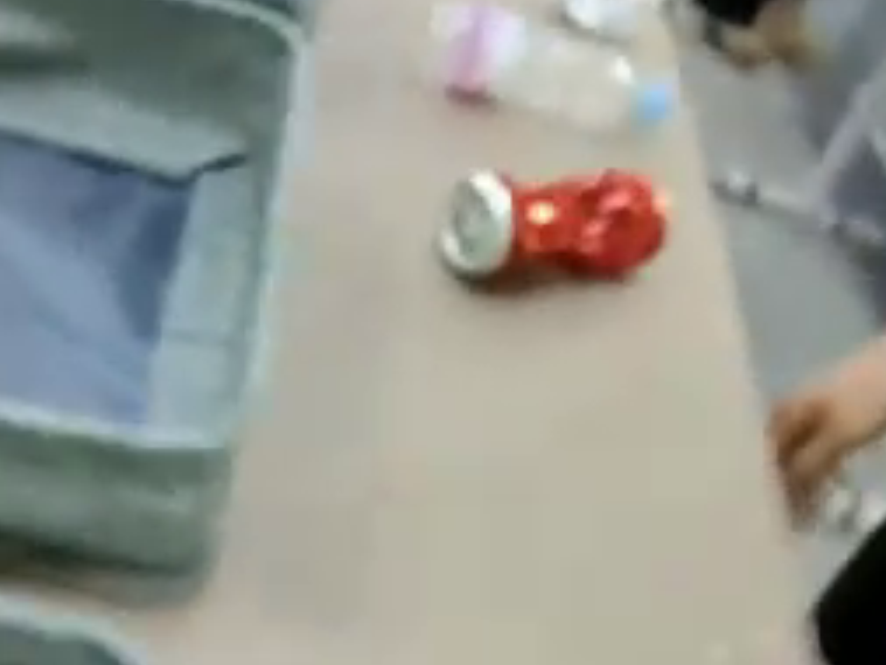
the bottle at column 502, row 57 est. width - 5.5cm
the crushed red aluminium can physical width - 4.9cm
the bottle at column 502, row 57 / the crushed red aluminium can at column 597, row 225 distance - 16.4cm
